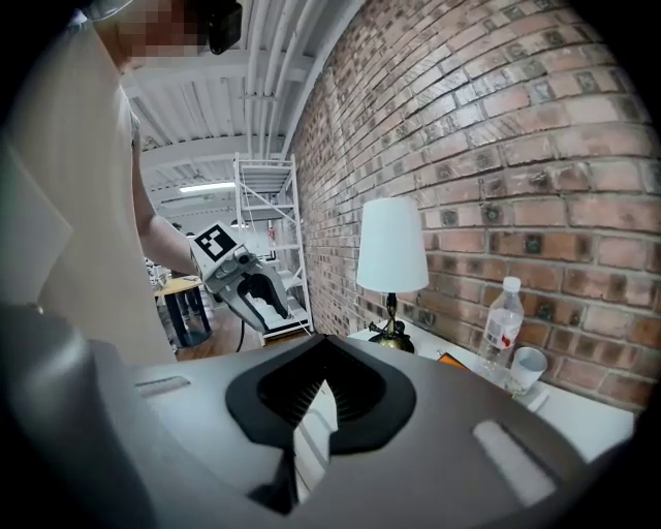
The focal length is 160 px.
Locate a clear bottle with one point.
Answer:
(503,324)

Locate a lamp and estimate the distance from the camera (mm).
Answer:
(394, 249), 305 mm

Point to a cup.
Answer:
(529, 367)

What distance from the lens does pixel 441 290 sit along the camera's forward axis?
407 millimetres

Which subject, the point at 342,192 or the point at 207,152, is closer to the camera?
the point at 342,192

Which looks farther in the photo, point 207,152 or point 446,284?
point 207,152

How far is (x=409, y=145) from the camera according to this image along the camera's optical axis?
43.0 centimetres

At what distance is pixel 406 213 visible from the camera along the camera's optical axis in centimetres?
30.1

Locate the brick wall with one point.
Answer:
(497,134)

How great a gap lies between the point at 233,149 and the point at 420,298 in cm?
352.8

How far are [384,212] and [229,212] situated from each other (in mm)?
4513

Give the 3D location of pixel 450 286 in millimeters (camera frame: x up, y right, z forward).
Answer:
(-76, 342, 379)

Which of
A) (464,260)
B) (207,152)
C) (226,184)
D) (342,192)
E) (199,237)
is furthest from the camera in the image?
(226,184)

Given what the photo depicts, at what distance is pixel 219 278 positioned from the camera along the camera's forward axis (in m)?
0.219

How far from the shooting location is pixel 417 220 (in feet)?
1.011

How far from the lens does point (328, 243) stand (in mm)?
1147

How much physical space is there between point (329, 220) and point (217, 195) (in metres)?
3.892

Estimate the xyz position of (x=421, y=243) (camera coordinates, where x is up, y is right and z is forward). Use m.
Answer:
(0.036, 0.196, 0.309)

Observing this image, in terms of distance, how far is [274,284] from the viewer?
0.267 metres

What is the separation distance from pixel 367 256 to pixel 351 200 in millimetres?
566

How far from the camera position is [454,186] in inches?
13.00
